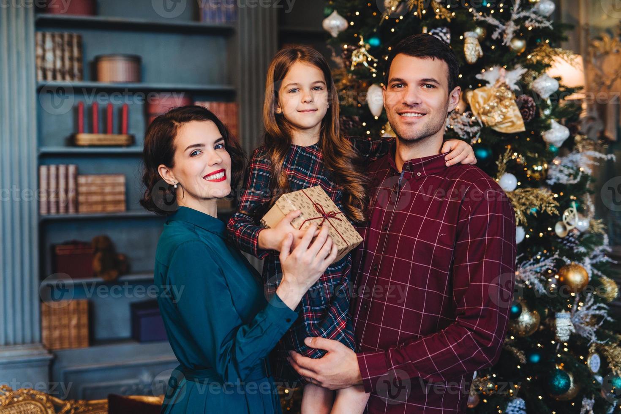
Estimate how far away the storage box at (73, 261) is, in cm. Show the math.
Endpoints: (51, 259), (93, 259)
Actual size ≈ 27.2 cm
Size in pixels = 93 - 51 = 42 px
Focal length ≈ 550 px
Depth = focal length · actual size / size in pixels = 550 · 27.2 / 42 = 356.2 cm
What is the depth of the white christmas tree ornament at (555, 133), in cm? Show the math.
Endpoints: (562, 125), (549, 143)
Actual size ≈ 10.0 cm
Size in pixels = √((562 - 549)² + (143 - 125)²) = 22 px
Depth = focal length · actual size / size in pixels = 550 · 10.0 / 22 = 250.0 cm
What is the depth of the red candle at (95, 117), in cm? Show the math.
Endpoints: (95, 101), (95, 133)
Actual size ≈ 21.3 cm
Size in pixels = 133 - 101 = 32 px
Depth = focal length · actual size / size in pixels = 550 · 21.3 / 32 = 366.1 cm
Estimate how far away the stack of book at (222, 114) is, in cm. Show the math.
Endpoints: (194, 102), (239, 138)
Actual size ≈ 39.8 cm
Size in pixels = √((239 - 194)² + (138 - 102)²) = 58 px
Depth = focal length · actual size / size in pixels = 550 · 39.8 / 58 = 377.4 cm
